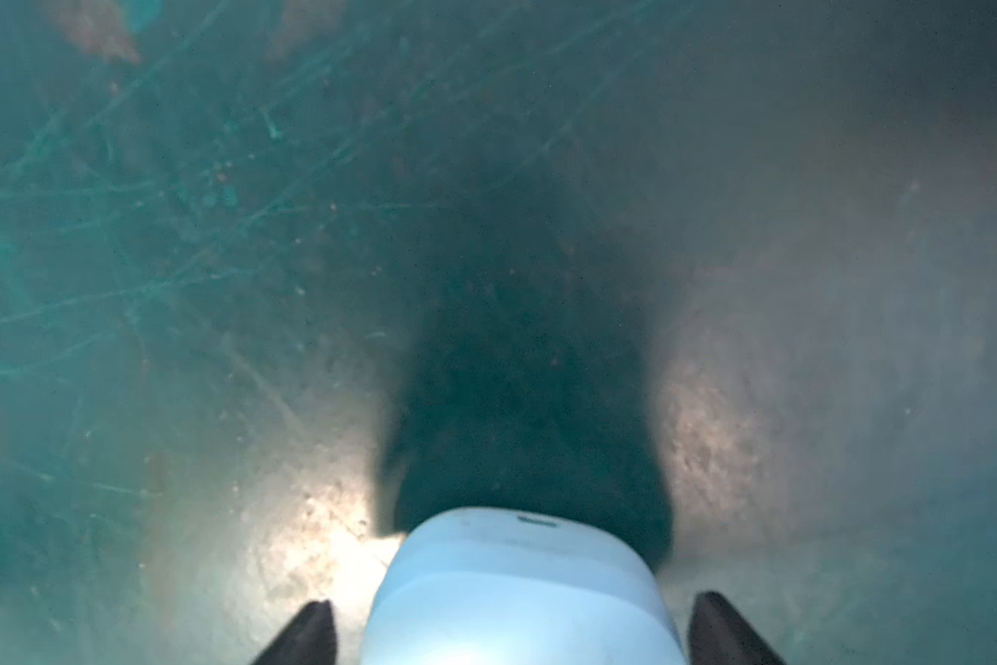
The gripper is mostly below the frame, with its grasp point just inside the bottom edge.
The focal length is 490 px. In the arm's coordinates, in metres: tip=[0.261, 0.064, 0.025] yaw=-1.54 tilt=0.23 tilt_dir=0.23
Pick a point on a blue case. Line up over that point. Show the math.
Blue case: pixel (521, 661)
Where the gripper would land: (520, 634)
Error right in the image ≈ 0.000 m
Error up in the image ≈ 0.004 m
Image right, in the arm's axes = (cos(yaw), sin(yaw)) = (cos(-1.54), sin(-1.54)) = (0.031, -1.000)
Image up, in the arm's axes = (-sin(yaw), cos(yaw)) = (1.000, 0.031)
Move = error right × image right + error up × image up = 0.000 × (0.031, -1.000) + 0.004 × (1.000, 0.031) = (0.004, 0.000) m
Goal = tip + move = (0.261, 0.064) + (0.004, 0.000) = (0.265, 0.064) m
Distance to move = √(0.004² + 0.000²) = 0.004 m
Lined up already (within 0.02 m)? 0.004 < 0.02, so yes
